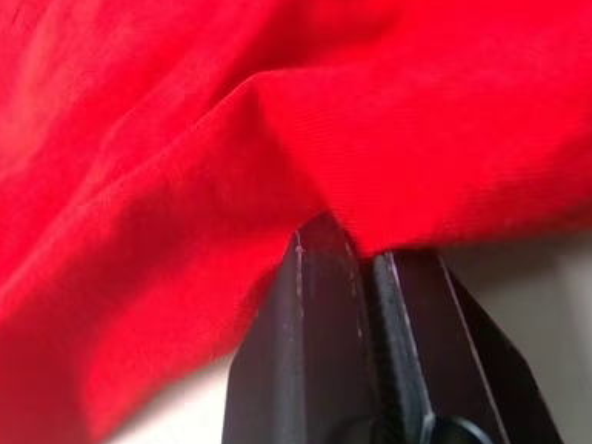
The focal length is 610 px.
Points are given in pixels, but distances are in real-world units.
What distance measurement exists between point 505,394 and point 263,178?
46 millimetres

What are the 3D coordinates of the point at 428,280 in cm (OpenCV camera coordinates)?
(1.5, 0.7, 7.0)

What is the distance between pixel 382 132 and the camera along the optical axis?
0.080 metres

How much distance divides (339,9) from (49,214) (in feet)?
0.243

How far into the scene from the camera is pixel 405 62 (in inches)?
3.35

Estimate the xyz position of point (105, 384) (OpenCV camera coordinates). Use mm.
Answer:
(-34, 29, 109)

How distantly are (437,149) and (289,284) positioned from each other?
0.081ft

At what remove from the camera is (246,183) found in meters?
0.093

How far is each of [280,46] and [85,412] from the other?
7.5 cm

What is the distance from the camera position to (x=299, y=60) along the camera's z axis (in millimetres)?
100

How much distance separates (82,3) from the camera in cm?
13.6

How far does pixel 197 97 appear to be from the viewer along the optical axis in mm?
104

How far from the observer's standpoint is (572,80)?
6.7 centimetres

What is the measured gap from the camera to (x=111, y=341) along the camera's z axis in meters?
0.106

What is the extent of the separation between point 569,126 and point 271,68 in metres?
0.051

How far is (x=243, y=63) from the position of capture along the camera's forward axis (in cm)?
10.2

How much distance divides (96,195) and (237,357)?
4.8cm

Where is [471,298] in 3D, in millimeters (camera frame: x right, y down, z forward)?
(20, 9, 69)

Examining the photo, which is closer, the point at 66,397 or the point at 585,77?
the point at 585,77

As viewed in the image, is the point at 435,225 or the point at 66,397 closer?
the point at 435,225

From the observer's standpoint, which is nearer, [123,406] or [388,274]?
[388,274]
